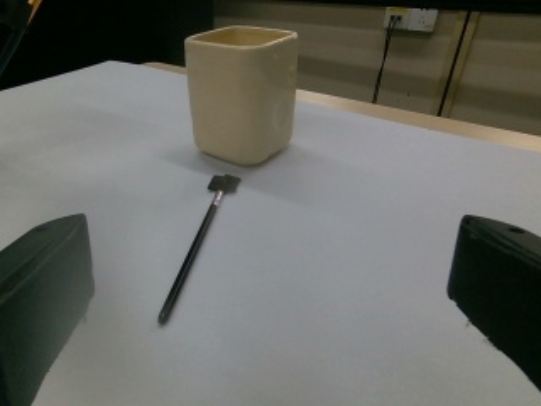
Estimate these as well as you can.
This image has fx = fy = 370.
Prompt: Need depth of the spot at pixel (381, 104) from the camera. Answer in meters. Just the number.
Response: 1.533

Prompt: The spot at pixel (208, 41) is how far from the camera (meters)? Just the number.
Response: 0.338

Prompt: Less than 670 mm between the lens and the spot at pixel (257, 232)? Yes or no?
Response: Yes

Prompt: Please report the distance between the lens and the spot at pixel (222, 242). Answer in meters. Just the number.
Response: 0.263

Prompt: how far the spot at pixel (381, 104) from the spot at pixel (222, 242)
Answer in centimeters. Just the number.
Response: 142.4

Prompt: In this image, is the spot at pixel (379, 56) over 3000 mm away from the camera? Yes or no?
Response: No

